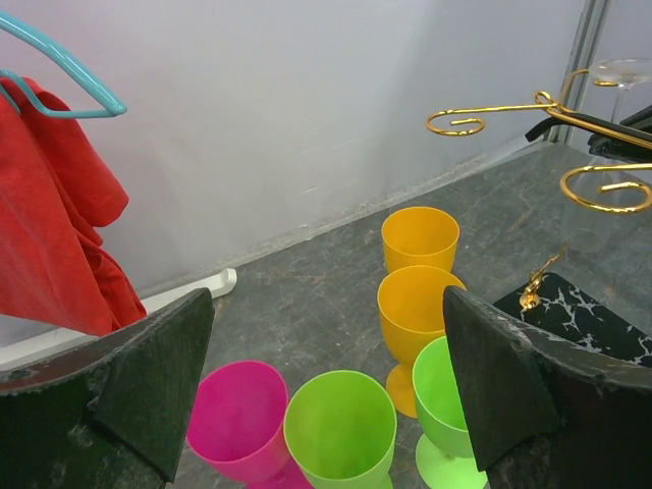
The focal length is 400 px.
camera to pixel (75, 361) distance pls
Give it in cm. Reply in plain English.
The distance between the lens and pixel (75, 361) is 8.3 cm.
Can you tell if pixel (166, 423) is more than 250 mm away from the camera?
No.
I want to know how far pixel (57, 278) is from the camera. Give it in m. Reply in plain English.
The distance from the camera to pixel (57, 278) is 0.310 m.
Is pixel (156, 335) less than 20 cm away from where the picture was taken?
Yes.
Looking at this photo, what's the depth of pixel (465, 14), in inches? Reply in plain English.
From where the picture was taken, pixel (465, 14) is about 23.7 in away.
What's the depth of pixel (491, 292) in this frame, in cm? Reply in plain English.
Pixel (491, 292) is at a depth of 56.6 cm.
